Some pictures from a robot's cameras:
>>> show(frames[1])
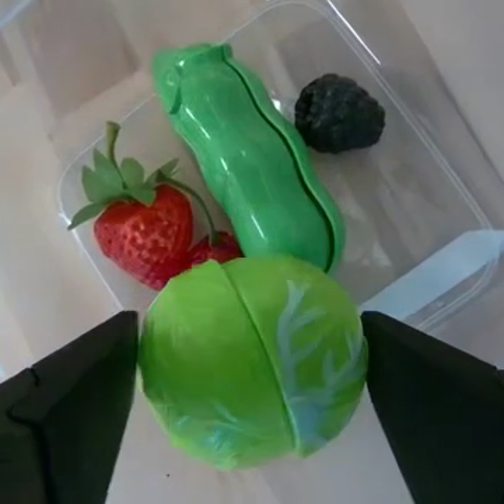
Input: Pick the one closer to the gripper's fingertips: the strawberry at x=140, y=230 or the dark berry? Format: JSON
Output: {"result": "strawberry"}
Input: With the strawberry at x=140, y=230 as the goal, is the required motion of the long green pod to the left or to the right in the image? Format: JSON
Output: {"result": "left"}
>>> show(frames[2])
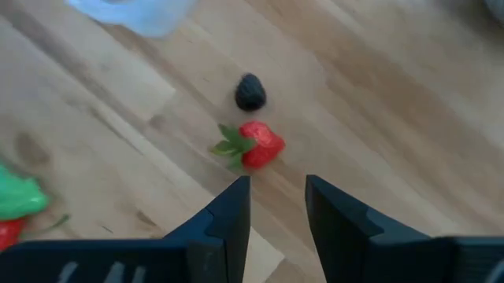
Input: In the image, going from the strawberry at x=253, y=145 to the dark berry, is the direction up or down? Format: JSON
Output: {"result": "up"}
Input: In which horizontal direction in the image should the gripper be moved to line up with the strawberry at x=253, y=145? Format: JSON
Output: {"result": "left"}
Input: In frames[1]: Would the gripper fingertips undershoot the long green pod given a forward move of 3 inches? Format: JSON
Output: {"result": false}
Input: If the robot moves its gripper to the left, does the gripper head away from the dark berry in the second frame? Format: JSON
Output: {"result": false}
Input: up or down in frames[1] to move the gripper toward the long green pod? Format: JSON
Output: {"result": "up"}
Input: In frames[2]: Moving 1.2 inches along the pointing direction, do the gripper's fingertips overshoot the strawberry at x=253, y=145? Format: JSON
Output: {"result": false}
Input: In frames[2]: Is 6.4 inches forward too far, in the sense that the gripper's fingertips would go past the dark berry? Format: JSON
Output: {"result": true}
